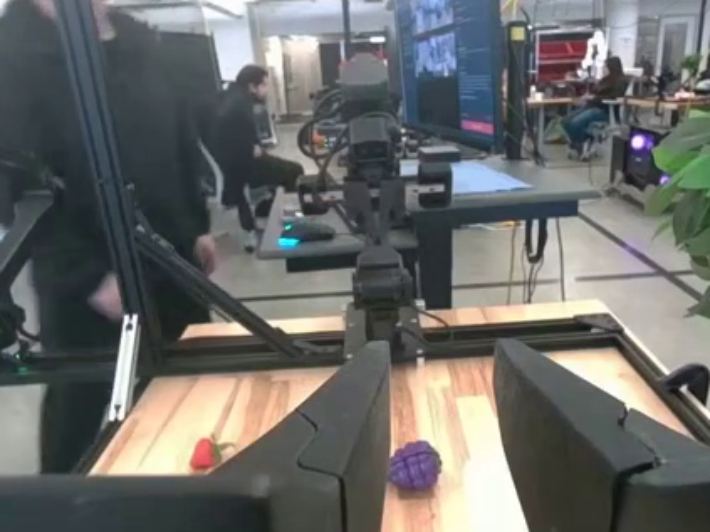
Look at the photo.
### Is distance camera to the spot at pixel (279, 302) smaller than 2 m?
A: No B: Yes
A

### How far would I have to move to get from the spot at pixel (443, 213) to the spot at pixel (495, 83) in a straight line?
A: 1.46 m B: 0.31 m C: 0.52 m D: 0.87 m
B

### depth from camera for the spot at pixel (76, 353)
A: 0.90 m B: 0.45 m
A

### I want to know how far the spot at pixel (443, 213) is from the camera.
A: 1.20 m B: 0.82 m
A

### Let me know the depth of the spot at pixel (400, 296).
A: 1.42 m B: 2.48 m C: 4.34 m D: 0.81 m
D

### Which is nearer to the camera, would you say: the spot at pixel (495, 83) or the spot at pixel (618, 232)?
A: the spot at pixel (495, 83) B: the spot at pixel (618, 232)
A

